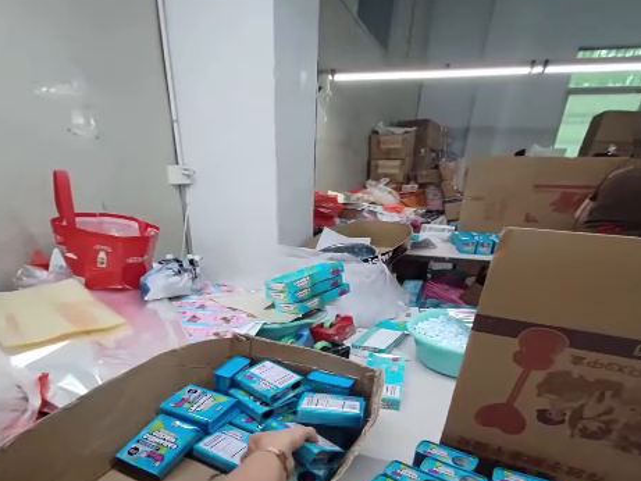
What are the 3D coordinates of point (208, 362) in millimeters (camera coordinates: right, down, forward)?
(-219, 313, 801)

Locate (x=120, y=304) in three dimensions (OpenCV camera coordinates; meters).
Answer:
(-0.494, 0.210, 1.056)

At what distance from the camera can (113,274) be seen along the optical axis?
1108 mm

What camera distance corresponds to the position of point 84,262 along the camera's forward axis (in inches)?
43.06

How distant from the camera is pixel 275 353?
79.5cm

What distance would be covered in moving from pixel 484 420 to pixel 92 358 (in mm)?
717

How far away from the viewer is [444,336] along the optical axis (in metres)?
0.991

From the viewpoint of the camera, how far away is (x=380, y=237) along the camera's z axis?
2.110 m

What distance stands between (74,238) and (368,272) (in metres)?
0.808

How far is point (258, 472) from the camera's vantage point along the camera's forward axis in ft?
1.163

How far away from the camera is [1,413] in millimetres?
633

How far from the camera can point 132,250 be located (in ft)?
3.676

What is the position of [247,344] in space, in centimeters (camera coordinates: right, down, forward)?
(-14.5, 27.0, 82.1)

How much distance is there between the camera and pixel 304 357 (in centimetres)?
77.5
